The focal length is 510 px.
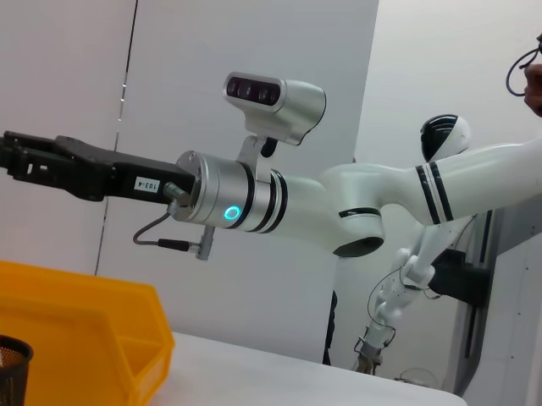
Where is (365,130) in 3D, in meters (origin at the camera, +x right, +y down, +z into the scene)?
(0.482, -0.360, 2.494)

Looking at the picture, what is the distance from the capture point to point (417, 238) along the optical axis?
2004mm

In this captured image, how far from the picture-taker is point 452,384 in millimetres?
1989

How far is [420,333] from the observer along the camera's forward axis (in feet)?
7.978

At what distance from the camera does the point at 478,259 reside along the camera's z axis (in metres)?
2.012

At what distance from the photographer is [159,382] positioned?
0.538m

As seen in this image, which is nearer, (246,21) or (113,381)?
(113,381)

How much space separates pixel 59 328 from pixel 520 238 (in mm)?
1820

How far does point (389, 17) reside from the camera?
2477 millimetres

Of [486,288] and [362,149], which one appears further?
[362,149]

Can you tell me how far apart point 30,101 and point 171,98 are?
0.262 meters

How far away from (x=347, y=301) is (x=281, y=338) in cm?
175.0

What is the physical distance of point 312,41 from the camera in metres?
0.841

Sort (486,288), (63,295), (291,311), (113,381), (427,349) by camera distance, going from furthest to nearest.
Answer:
(427,349) → (486,288) → (291,311) → (63,295) → (113,381)

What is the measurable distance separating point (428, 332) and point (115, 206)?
6.399 ft

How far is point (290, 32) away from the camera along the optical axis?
0.844m

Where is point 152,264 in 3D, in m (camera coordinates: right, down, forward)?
(-0.189, 0.099, 0.861)

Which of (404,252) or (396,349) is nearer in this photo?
(404,252)

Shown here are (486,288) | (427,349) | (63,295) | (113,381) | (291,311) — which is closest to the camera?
(113,381)

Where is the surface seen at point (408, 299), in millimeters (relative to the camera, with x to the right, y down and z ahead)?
(529, 349, 1918)

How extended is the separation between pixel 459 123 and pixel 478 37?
69.3 cm

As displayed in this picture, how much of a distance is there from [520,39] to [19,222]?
245.6 cm

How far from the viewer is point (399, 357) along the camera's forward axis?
8.003 feet
